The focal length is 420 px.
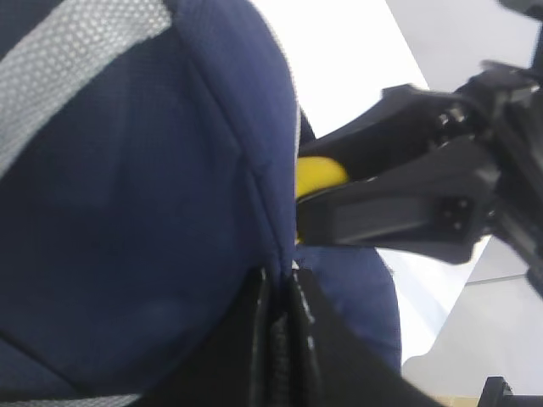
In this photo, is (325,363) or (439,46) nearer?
(325,363)

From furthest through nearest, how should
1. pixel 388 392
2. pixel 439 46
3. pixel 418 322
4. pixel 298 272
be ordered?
pixel 439 46
pixel 418 322
pixel 298 272
pixel 388 392

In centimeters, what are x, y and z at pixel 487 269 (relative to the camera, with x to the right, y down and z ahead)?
(46.0, 17.0, 89.7)

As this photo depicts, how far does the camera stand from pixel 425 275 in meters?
0.635

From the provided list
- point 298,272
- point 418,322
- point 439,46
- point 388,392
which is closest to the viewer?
point 388,392

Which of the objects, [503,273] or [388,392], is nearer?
[388,392]

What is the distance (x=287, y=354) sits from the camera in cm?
9.3

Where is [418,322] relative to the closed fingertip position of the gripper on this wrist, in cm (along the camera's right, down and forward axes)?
(20.2, 14.9, 46.4)

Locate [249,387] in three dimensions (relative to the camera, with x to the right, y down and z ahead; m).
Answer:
(-0.003, 0.031, 0.065)

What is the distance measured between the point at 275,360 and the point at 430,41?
0.903 metres

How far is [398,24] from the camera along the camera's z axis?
86.8cm

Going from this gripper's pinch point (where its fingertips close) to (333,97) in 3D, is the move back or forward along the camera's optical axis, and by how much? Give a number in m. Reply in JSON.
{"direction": "forward", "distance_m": 0.476}

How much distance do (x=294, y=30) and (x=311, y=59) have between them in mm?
46

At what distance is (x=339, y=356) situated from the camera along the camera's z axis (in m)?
0.075

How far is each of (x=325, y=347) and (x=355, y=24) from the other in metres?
0.726

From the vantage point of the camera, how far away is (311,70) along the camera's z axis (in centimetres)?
57.6

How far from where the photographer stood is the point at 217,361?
2.88 inches

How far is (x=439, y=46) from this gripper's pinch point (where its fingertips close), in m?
0.875

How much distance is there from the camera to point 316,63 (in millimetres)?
593

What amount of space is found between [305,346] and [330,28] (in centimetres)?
64.4

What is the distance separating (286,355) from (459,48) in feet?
2.927

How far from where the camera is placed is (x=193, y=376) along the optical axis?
68 mm

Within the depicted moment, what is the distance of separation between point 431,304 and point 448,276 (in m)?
0.088

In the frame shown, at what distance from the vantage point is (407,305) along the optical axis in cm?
57.6

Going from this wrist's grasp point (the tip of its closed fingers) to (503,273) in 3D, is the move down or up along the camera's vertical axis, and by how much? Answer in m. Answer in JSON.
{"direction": "down", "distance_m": 0.141}

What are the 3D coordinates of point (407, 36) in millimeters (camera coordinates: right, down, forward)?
(283, -319, 873)
